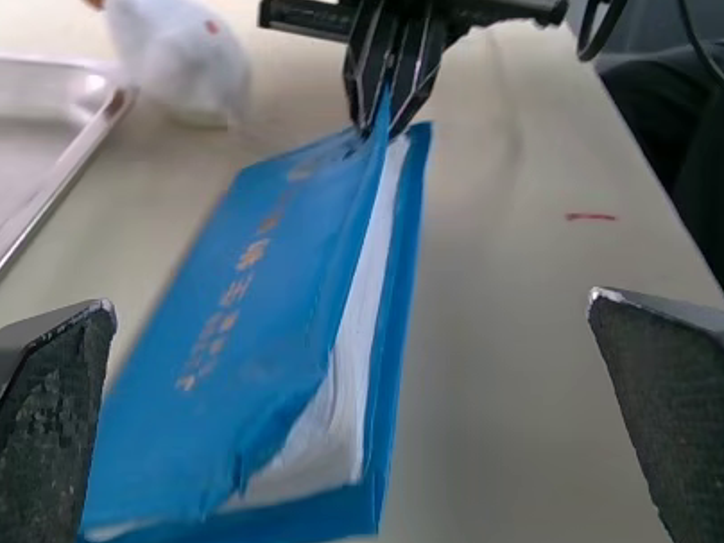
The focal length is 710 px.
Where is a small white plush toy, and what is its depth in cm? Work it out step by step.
Location: (187, 63)
Opposite edges: (129, 77), (223, 22)
Span in the image = √((223 - 129)² + (77 - 22)²) = 109 px
Physical span ≈ 5.0 cm
Depth = focal length · physical span / span in the image = 710 · 5.0 / 109 = 32.6 cm
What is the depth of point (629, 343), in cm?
9.1
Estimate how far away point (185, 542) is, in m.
0.15
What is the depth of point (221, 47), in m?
0.32
